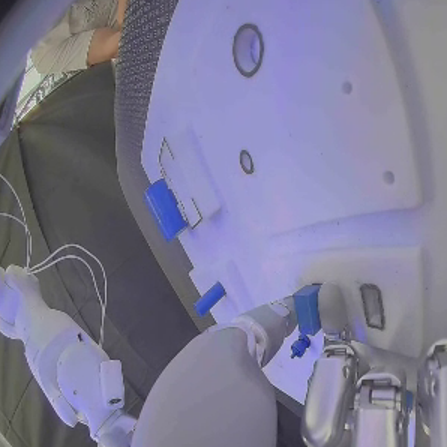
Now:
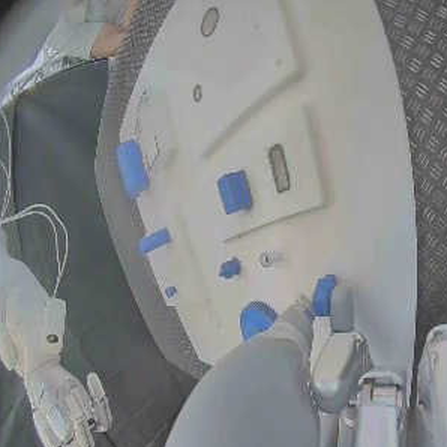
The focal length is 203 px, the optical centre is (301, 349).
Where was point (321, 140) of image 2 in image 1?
[429, 294]
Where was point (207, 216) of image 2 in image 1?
[272, 293]
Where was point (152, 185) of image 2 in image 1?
[193, 227]
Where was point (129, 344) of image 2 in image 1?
[175, 332]
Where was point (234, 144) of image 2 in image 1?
[307, 241]
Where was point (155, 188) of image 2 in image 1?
[197, 232]
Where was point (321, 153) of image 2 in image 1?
[426, 307]
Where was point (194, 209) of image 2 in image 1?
[253, 276]
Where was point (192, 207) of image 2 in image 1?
[251, 274]
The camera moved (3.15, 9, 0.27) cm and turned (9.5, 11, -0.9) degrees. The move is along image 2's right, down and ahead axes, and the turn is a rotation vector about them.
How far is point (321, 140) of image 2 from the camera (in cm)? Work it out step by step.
In image 1: (429, 294)
Lens distortion: too large to triangulate
Depth by eye ≈ 9.2 cm
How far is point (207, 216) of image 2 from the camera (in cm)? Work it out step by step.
In image 1: (272, 293)
Lens distortion: too large to triangulate
Depth by eye ≈ 16.6 cm
